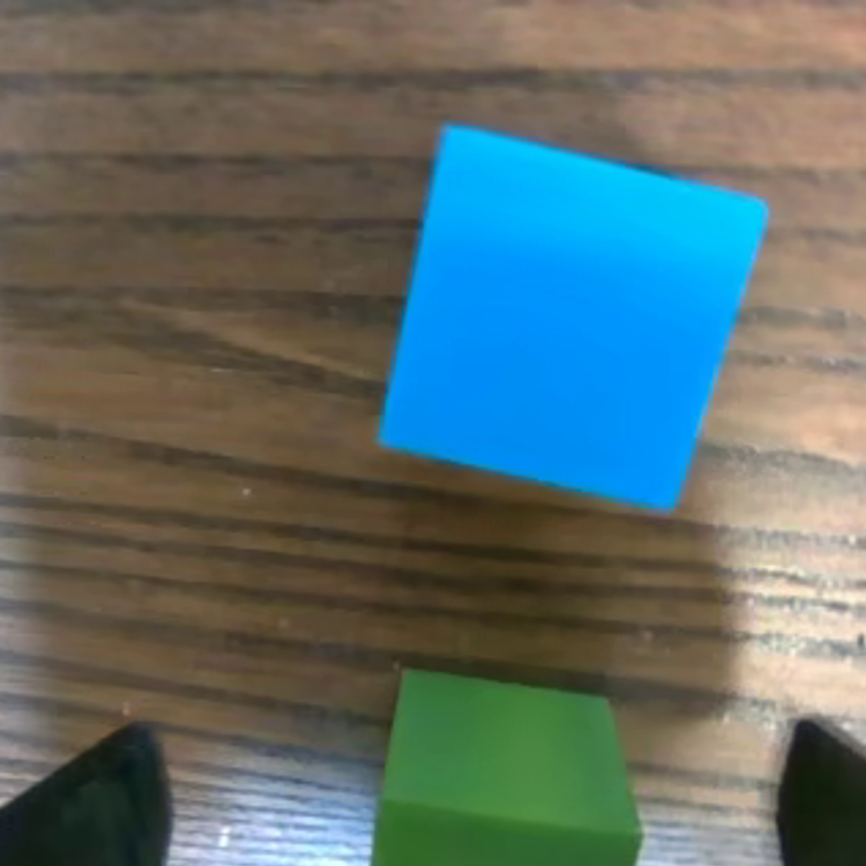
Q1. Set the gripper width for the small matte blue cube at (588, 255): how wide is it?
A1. 26 millimetres

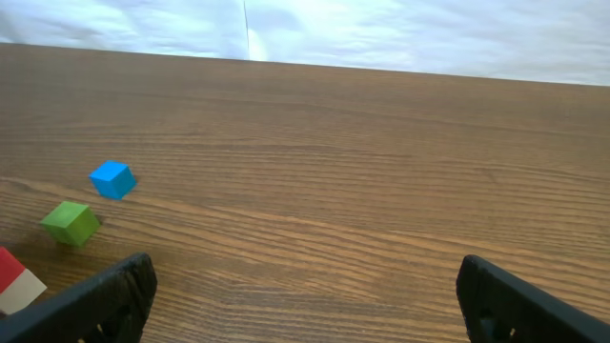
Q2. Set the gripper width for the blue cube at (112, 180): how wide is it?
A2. 38 millimetres

